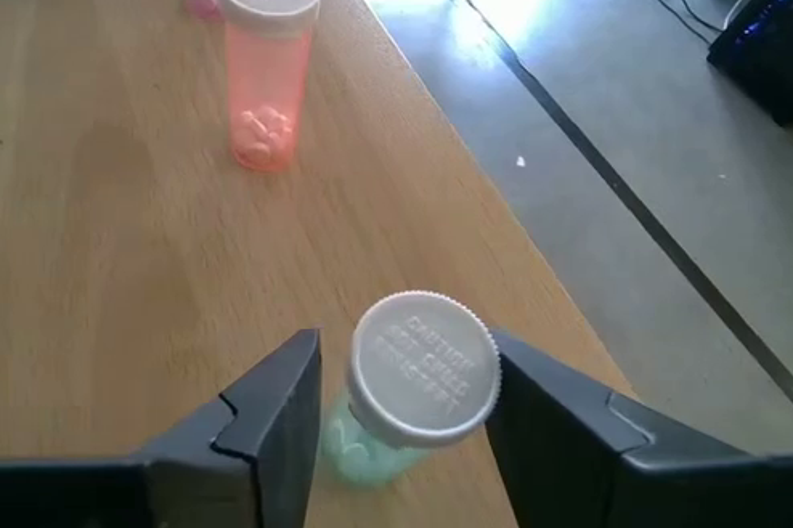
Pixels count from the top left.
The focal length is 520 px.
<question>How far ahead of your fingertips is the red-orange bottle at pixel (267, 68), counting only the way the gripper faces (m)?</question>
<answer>0.061 m</answer>
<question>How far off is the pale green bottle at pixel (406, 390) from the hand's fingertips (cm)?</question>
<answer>2.8 cm</answer>
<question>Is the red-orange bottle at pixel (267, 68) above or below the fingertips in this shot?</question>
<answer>above</answer>
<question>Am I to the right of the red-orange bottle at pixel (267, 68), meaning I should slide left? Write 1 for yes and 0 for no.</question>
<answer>1</answer>
